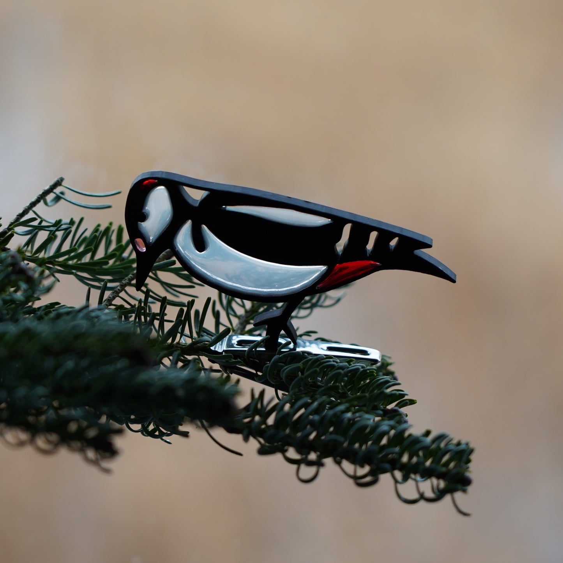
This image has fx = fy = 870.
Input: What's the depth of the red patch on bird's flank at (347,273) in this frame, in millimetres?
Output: 245 millimetres.
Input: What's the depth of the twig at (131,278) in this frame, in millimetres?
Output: 252 millimetres.
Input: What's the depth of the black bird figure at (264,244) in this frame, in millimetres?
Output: 240 millimetres.
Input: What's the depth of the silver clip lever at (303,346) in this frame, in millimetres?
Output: 246 millimetres.
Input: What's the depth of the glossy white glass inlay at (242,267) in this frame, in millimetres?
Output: 247 millimetres.
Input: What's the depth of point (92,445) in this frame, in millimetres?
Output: 160 millimetres.
